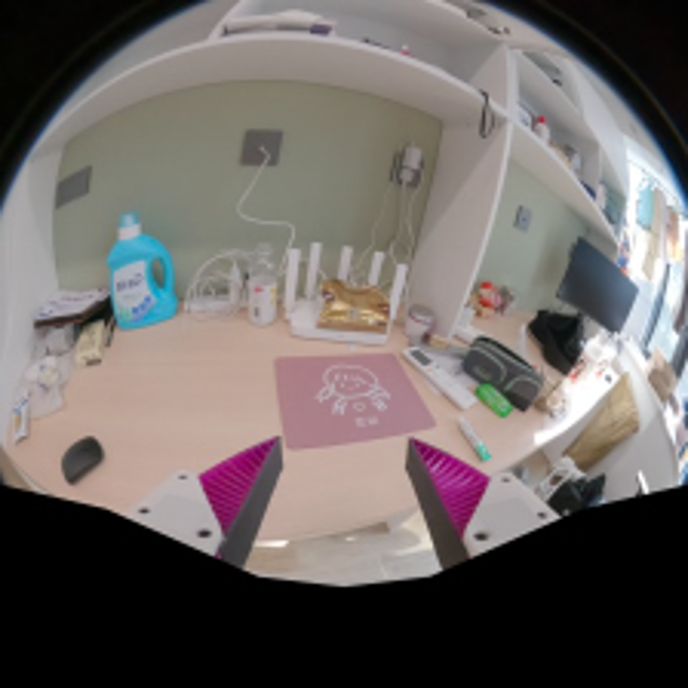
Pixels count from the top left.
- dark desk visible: no
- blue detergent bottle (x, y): (139,277)
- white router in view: yes
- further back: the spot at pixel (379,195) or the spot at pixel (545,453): the spot at pixel (545,453)
